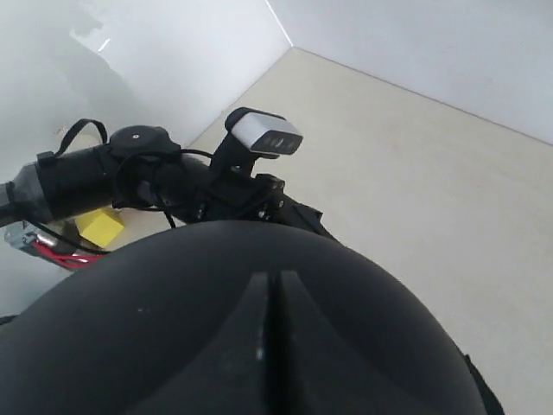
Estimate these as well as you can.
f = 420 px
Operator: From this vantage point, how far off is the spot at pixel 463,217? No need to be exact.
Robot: approximately 20 inches
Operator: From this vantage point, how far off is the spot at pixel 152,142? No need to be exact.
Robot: approximately 17 inches
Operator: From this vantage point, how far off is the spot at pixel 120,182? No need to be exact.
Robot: approximately 16 inches
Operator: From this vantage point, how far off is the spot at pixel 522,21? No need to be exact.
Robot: approximately 16 inches
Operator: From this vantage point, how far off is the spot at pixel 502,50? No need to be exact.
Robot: approximately 18 inches
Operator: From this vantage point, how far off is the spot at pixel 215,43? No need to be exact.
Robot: approximately 32 inches
